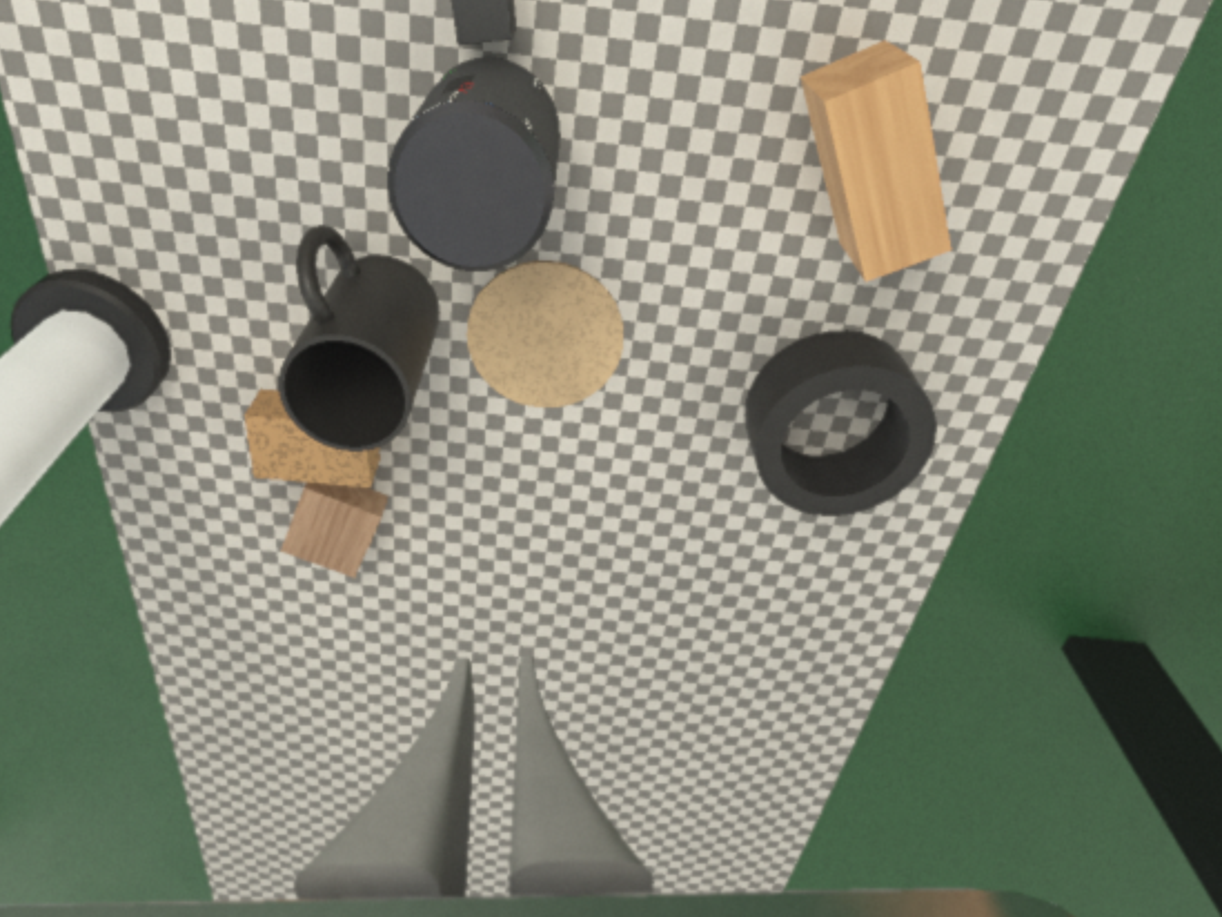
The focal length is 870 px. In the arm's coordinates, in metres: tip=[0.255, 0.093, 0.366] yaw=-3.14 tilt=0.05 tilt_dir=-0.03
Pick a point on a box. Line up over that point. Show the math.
Box: at (299, 452)
Spot straight below the gripper: (553, 187)
Error right in the picture ~ -0.167 m
Error up in the picture ~ -0.187 m
Picture right, in the arm's axes = (cos(yaw), sin(yaw)) = (cos(-3.14), sin(-3.14)) = (-1.000, -0.002)
Picture up, in the arm's axes = (-sin(yaw), cos(yaw)) = (0.002, -1.000)
Move = error right * picture right + error up * picture up = -0.167 * (-1.000, -0.002) + (-0.187) * (0.002, -1.000) = (0.167, 0.187) m
New position = tip + move = (0.255, 0.093) + (0.167, 0.187) = (0.422, 0.280) m
Length of the move = sqrt(0.167**2 + 0.187**2) = 0.251 m
Lined up already (within 0.02 m)? 0.251 >= 0.02, so no
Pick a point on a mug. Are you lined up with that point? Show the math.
Mug: at (350, 375)
Spot straight below the gripper: (553, 187)
Error right in the picture ~ -0.125 m
Error up in the picture ~ -0.130 m
Picture right, in the arm's axes = (cos(yaw), sin(yaw)) = (cos(-3.14), sin(-3.14)) = (-1.000, -0.002)
Picture up, in the arm's axes = (-sin(yaw), cos(yaw)) = (0.002, -1.000)
Move = error right * picture right + error up * picture up = -0.125 * (-1.000, -0.002) + (-0.130) * (0.002, -1.000) = (0.125, 0.130) m
New position = tip + move = (0.255, 0.093) + (0.125, 0.130) = (0.380, 0.223) m
Length of the move = sqrt(0.125**2 + 0.130**2) = 0.180 m
Lined up (within 0.02 m)? 0.180 >= 0.02, so no
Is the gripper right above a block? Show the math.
Block: at (484, 12)
Spot straight below the gripper: (553, 187)
Error right in the picture ~ -0.035 m
Error up in the picture ~ 0.059 m
Picture right, in the arm's axes = (cos(yaw), sin(yaw)) = (cos(-3.14), sin(-3.14)) = (-1.000, -0.002)
Picture up, in the arm's axes = (-sin(yaw), cos(yaw)) = (0.002, -1.000)
Move = error right * picture right + error up * picture up = -0.035 * (-1.000, -0.002) + 0.059 * (0.002, -1.000) = (0.035, -0.059) m
New position = tip + move = (0.255, 0.093) + (0.035, -0.059) = (0.290, 0.034) m
Length of the move = sqrt(0.035**2 + (-0.059)**2) = 0.069 m
Lined up (within 0.02 m)? 0.069 >= 0.02, so no
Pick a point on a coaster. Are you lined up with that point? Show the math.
Coaster: at (546, 334)
Spot straight below the gripper: (553, 187)
Error right in the picture ~ -0.009 m
Error up in the picture ~ -0.119 m
Picture right, in the arm's axes = (cos(yaw), sin(yaw)) = (cos(-3.14), sin(-3.14)) = (-1.000, -0.002)
Picture up, in the arm's axes = (-sin(yaw), cos(yaw)) = (0.002, -1.000)
Move = error right * picture right + error up * picture up = -0.009 * (-1.000, -0.002) + (-0.119) * (0.002, -1.000) = (0.009, 0.119) m
New position = tip + move = (0.255, 0.093) + (0.009, 0.119) = (0.264, 0.212) m
Length of the move = sqrt(0.009**2 + 0.119**2) = 0.119 m
Lined up (within 0.02 m)? 0.119 >= 0.02, so no
